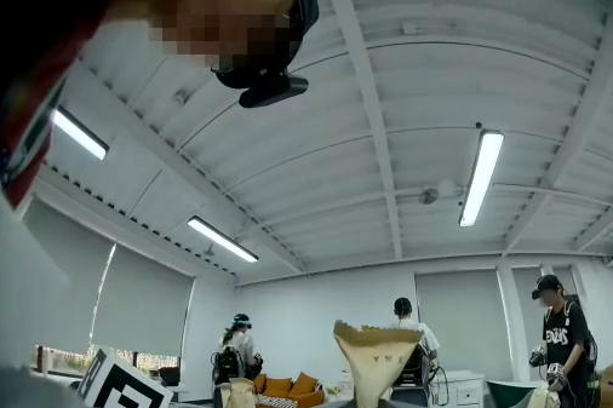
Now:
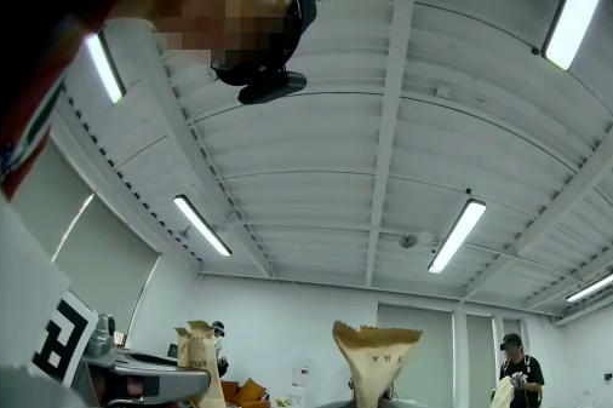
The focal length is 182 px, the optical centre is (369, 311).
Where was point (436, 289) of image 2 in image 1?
[474, 246]
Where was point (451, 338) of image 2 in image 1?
[500, 298]
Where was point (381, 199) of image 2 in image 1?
[386, 159]
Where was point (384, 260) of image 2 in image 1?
[410, 226]
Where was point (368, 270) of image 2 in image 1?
[396, 241]
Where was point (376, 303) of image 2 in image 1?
[412, 275]
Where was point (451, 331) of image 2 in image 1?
[498, 290]
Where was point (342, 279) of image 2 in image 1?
[371, 257]
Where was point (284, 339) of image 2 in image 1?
[327, 329]
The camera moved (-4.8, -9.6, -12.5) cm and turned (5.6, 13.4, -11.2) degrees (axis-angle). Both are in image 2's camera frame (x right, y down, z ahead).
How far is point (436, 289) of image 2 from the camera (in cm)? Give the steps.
Same point in image 1: (474, 246)
Lens distortion: too large to triangulate
Estimated depth ≈ 330.4 cm
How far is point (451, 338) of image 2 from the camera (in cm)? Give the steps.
Same point in image 1: (500, 298)
Lens distortion: too large to triangulate
Estimated depth ≈ 336.5 cm
